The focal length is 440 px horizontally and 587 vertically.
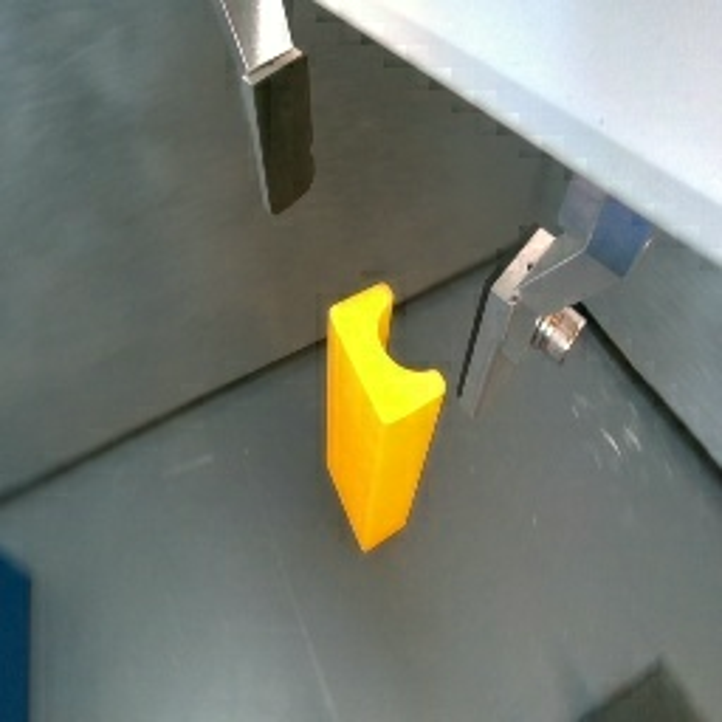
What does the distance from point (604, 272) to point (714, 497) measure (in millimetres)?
252

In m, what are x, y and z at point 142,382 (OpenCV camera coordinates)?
(-0.122, 0.009, 0.254)

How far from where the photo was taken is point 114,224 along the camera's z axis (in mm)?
239

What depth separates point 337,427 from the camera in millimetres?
215

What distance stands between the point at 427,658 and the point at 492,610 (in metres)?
0.040

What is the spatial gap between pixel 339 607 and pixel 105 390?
158 millimetres

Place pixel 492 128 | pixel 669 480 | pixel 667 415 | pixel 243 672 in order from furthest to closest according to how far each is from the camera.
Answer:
pixel 492 128 > pixel 667 415 > pixel 669 480 > pixel 243 672

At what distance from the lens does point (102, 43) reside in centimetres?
22.9

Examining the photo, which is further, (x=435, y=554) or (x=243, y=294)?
(x=243, y=294)

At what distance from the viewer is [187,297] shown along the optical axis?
258mm

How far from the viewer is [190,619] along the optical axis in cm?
21.8

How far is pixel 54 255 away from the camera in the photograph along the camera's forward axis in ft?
0.755

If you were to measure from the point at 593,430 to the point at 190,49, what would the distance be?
0.981ft

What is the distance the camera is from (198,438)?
0.864 ft

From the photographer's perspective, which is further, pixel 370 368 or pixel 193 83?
pixel 193 83

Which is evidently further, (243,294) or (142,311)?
(243,294)

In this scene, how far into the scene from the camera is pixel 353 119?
0.284 metres

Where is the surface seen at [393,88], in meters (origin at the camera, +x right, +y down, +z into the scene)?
(0.027, -0.136, 0.292)

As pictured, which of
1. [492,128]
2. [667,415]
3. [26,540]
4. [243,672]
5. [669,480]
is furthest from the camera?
[492,128]

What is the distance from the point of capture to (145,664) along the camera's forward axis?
8.18 inches

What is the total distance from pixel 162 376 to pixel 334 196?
13.5cm

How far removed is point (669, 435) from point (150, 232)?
1.099 feet

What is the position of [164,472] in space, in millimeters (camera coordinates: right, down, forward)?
(-108, 48, 253)
